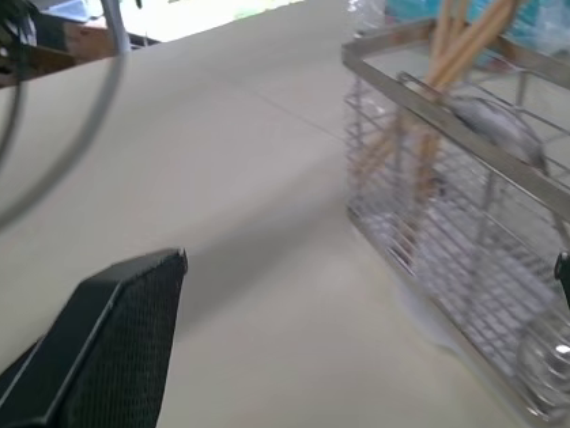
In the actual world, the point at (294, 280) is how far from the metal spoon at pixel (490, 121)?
roughly 0.17 meters
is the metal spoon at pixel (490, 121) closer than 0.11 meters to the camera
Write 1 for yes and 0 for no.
0
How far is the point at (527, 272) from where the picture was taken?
0.29 meters from the camera.
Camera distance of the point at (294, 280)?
Somewhere near 0.35 meters.
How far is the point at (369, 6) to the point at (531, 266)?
Best guess: 0.54 meters.
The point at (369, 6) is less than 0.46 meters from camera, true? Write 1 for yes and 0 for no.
0
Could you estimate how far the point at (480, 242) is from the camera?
About 0.26 meters from the camera.
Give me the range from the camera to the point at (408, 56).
Around 0.34 meters.
